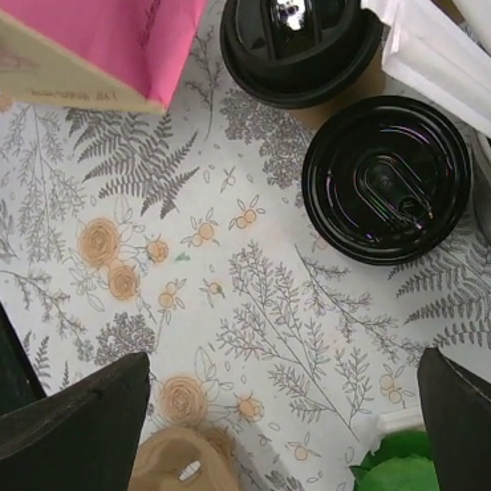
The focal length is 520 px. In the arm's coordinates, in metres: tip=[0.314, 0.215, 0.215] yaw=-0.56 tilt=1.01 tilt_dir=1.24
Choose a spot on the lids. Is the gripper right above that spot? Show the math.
Lids: pixel (301, 33)
Where the gripper would land: (391, 354)
Offset right in the picture ≈ -0.025 m
Offset up in the picture ≈ 0.158 m
Picture right, in the arm's axes = (cos(yaw), sin(yaw)) = (cos(-0.56), sin(-0.56)) = (0.847, -0.531)
Picture up, in the arm's axes = (-sin(yaw), cos(yaw)) = (0.531, 0.847)
Move = offset right × picture right + offset up × picture up = -0.025 × (0.847, -0.531) + 0.158 × (0.531, 0.847) = (0.063, 0.147) m
Goal = tip + move = (0.314, 0.215) + (0.063, 0.147) = (0.377, 0.362) m
Length of the move = √(0.063² + 0.147²) = 0.160 m
Lined up (within 0.02 m)? 0.160 ≥ 0.02, so no
